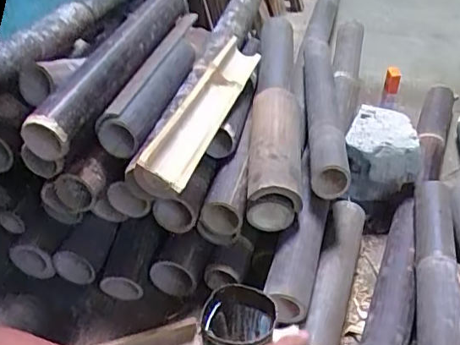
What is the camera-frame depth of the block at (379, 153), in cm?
98.3
